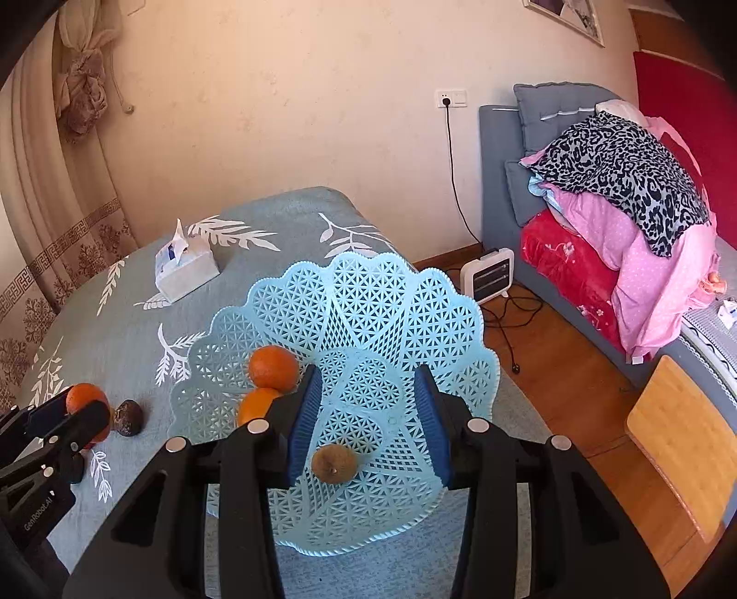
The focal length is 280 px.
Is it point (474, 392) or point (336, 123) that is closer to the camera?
point (474, 392)

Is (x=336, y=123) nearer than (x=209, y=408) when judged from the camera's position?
No

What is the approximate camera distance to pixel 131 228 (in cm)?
89.0

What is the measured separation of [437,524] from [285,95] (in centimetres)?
123.1

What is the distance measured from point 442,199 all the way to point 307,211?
105.5 cm

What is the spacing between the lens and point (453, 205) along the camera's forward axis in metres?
1.375

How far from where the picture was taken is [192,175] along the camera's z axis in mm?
898

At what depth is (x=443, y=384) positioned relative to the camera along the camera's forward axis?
0.554ft

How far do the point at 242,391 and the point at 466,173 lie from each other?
1448 mm

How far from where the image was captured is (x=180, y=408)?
0.523 ft

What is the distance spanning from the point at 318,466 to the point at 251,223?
45.3cm

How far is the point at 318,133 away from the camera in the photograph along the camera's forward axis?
0.987 meters

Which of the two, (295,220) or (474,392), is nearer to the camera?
(474,392)

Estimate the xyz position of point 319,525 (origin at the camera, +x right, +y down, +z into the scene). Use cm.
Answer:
(-2.3, 11.2, 10.9)

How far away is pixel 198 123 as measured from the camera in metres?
0.790

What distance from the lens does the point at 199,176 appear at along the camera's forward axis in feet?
2.994

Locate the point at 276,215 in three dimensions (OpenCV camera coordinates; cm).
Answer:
(-16.0, -15.7, 48.1)

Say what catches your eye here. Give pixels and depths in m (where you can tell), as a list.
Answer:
- small heater (488, 273): 1.199 m
- bamboo stool (682, 438)
- basket (369, 267): 0.228 m
- brown fruit (334, 463): 0.142 m
